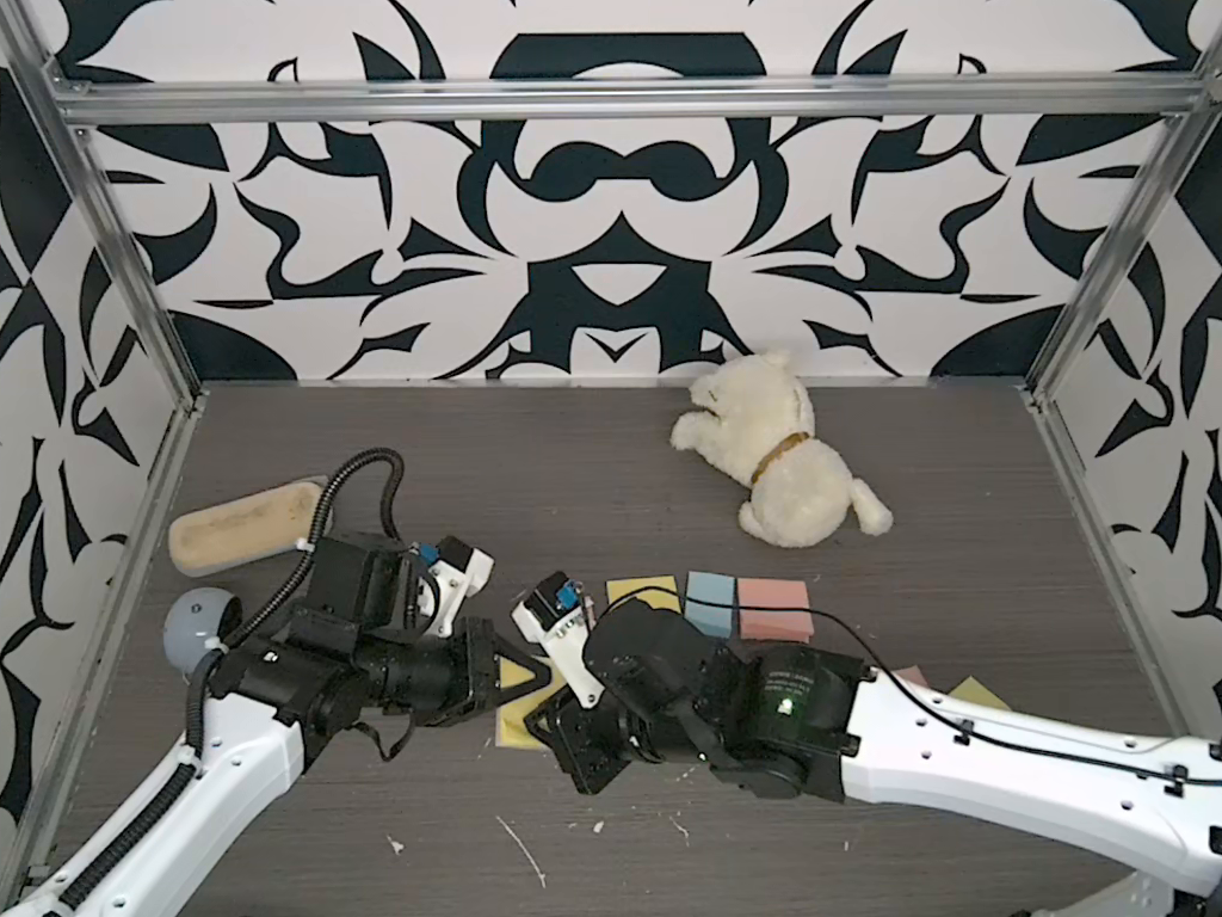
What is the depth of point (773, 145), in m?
1.003
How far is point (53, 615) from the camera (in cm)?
97.3
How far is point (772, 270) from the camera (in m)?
1.132
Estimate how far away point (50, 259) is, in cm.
95.4
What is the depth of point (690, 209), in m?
1.069
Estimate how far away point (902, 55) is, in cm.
92.2
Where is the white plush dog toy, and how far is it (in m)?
(753, 419), 1.054 m
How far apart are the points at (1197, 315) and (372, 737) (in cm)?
94.3
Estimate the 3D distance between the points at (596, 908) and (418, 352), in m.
0.723
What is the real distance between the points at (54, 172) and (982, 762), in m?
1.037
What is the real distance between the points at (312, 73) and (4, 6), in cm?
27.9
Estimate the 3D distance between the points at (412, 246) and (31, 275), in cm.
40.4
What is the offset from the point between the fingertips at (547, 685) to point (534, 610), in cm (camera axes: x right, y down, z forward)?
-0.6, -8.0, -11.1
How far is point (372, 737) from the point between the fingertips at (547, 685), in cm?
16.7
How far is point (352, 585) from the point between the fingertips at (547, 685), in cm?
21.5
